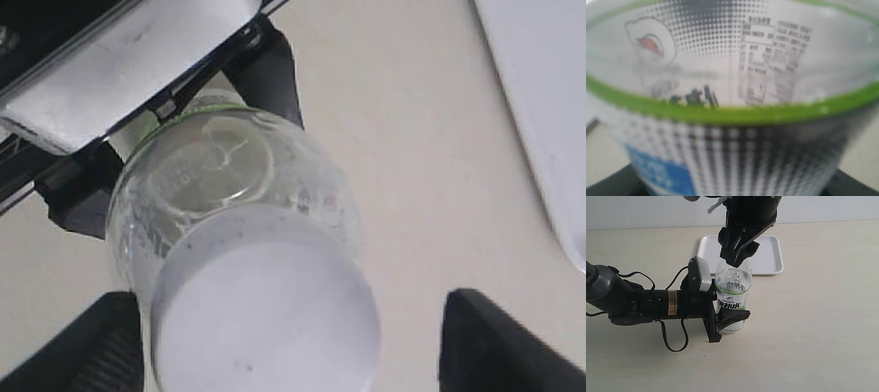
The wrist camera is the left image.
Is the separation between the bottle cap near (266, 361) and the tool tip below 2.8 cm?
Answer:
Yes.
